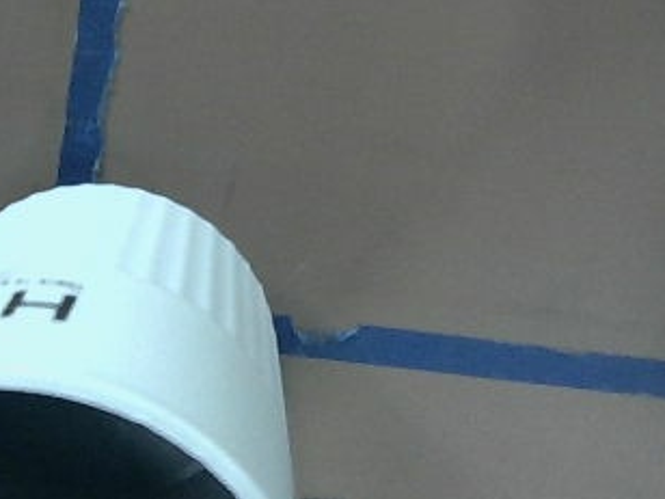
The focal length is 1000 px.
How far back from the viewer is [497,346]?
251 mm

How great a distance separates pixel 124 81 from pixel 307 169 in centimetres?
4.6

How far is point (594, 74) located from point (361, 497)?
0.116 meters

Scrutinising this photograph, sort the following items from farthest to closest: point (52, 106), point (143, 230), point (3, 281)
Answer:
1. point (52, 106)
2. point (143, 230)
3. point (3, 281)

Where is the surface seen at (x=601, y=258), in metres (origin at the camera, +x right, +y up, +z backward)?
(0.064, -0.002, -0.251)

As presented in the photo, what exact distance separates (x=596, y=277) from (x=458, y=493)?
0.064 meters

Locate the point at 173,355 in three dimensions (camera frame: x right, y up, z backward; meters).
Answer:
(-0.023, -0.016, -0.146)

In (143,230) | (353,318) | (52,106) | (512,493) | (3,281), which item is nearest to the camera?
(3,281)

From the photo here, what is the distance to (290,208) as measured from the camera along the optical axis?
232 mm

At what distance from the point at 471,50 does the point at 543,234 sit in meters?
0.048

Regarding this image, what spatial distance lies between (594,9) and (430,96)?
0.138 feet

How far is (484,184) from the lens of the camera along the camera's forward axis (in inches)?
9.46

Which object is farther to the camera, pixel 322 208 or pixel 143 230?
pixel 322 208

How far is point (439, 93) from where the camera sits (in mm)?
232

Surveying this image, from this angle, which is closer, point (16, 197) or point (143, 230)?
point (143, 230)

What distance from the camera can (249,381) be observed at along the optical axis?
0.166 m

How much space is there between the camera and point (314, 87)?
226 millimetres

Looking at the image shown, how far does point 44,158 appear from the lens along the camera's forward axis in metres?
0.217

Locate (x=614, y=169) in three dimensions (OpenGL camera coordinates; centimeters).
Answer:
(6.6, 1.9, -24.6)

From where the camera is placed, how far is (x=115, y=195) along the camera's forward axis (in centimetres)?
20.9

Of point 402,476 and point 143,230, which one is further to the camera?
point 402,476

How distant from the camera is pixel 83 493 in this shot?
225 millimetres

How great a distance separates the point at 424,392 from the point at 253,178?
6.9cm
